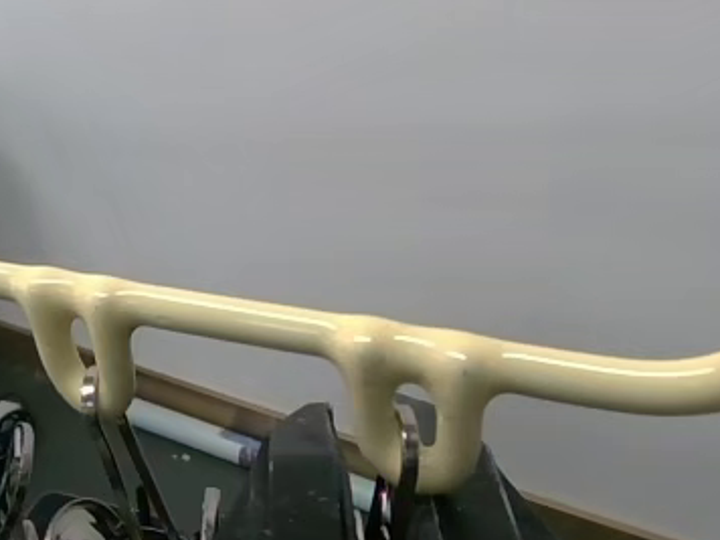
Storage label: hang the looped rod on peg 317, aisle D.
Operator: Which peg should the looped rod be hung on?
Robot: Peg 317
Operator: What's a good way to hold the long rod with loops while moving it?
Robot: Grip a straight section, keeping it level
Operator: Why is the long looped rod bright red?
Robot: The rod isn't red; it's a pale cream yellow.
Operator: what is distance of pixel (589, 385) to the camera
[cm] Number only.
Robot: 7.0
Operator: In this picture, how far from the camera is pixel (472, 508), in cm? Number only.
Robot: 7.5
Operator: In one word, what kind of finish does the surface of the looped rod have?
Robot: Glossy
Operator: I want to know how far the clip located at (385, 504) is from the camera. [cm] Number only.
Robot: 7.9
